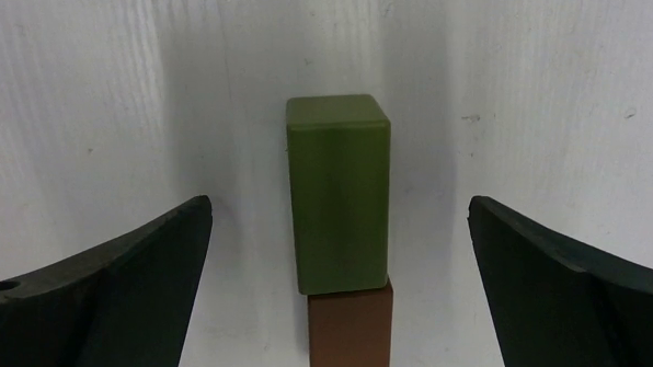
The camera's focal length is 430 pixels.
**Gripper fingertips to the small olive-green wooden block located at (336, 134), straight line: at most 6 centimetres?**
yes

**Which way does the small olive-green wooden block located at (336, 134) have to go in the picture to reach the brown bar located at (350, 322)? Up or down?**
down

